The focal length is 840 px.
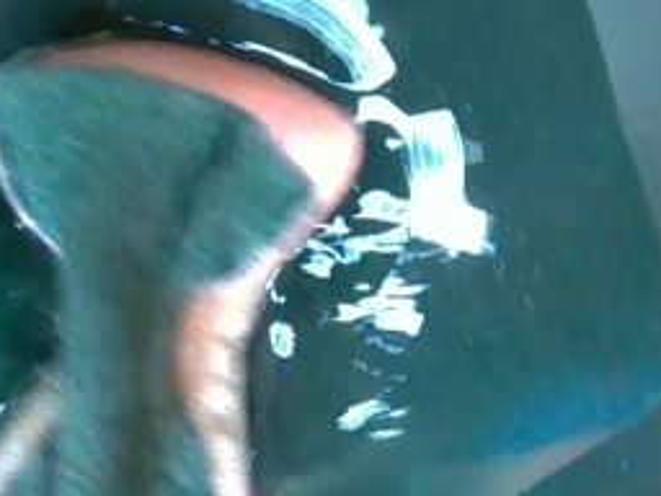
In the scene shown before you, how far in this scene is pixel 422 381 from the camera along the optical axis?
5.93 inches

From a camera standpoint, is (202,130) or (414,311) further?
(414,311)

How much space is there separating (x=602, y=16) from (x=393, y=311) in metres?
0.057

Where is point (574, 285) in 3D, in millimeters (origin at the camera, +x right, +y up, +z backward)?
(42, -7, -153)

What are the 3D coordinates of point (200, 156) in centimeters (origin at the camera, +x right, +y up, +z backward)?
(-1.6, 1.1, -10.1)

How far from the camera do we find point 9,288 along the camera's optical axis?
12.6 centimetres

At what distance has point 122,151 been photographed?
0.101 meters

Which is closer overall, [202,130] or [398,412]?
[202,130]

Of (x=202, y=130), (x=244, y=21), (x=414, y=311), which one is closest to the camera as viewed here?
(x=202, y=130)

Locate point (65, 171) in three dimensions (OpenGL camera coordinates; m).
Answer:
(-0.033, 0.009, -0.102)

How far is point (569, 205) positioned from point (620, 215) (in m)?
0.010

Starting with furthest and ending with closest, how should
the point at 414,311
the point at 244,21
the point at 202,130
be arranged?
the point at 414,311
the point at 244,21
the point at 202,130

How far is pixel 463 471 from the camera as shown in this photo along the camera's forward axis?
0.159 metres

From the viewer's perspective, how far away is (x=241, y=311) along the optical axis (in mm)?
113

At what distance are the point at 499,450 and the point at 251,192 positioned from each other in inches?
3.25

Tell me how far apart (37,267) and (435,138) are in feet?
0.217

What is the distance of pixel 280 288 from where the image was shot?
138mm

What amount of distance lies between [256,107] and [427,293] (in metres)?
0.057

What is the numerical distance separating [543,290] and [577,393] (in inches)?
0.89

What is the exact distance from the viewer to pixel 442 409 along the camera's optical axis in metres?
0.153

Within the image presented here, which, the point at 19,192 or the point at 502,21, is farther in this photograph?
the point at 502,21

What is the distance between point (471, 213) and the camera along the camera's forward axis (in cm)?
14.3

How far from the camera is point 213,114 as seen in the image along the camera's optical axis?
0.099 m
